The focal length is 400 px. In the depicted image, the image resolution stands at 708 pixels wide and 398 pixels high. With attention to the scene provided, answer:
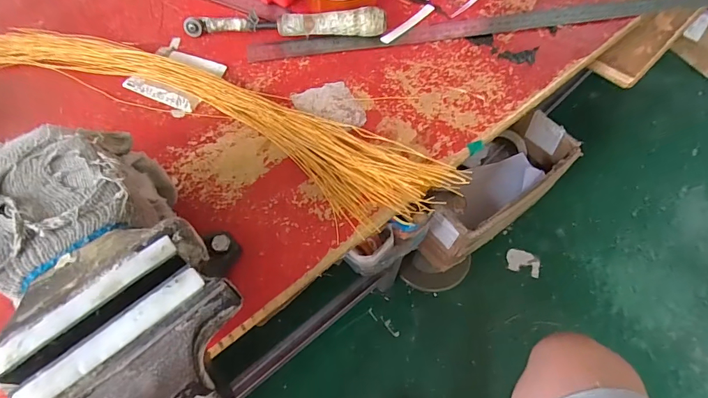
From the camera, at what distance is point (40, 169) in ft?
0.721

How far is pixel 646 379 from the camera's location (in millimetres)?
1016

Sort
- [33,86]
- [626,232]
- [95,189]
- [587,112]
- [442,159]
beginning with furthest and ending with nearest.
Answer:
1. [587,112]
2. [626,232]
3. [33,86]
4. [442,159]
5. [95,189]

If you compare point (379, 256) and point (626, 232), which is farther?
point (626, 232)

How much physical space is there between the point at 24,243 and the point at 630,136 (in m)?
1.669

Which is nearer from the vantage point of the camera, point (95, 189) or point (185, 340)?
point (185, 340)

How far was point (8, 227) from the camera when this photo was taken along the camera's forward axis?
0.196 m

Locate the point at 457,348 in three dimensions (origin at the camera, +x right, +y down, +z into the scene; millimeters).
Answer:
(264, 384, 1033)

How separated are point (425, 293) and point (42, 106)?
94.0 centimetres

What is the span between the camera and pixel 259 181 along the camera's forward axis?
356 mm

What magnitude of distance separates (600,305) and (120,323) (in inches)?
47.81

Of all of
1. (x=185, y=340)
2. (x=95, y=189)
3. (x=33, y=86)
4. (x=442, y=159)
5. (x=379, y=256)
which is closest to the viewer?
(x=185, y=340)

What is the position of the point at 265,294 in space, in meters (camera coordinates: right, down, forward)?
(-0.069, 0.074, 0.304)

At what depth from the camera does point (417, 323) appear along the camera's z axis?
1.060 meters

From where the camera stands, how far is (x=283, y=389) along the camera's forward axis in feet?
3.195

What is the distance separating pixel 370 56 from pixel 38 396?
0.399m

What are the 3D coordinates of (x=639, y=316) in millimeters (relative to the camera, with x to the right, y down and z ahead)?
(742, 306, 1077)

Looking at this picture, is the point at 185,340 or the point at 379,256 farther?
the point at 379,256

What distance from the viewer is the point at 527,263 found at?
114.6cm

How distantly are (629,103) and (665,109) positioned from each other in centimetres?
13.4

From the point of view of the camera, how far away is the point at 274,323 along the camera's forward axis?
1.042m

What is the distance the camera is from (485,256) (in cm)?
115.3

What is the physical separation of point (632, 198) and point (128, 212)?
4.769 ft
